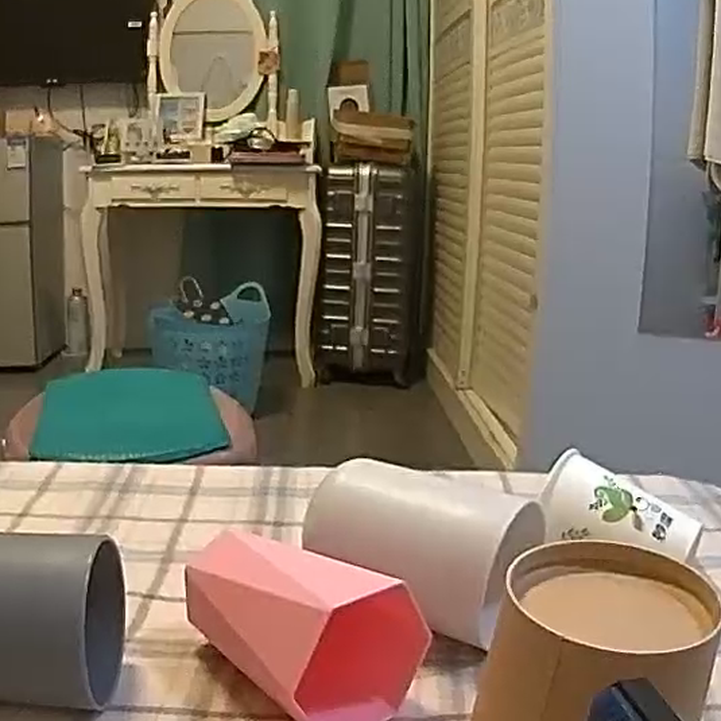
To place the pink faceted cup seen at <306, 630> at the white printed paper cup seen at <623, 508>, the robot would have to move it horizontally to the right in the image.
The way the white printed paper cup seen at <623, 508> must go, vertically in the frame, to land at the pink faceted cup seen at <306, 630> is down.
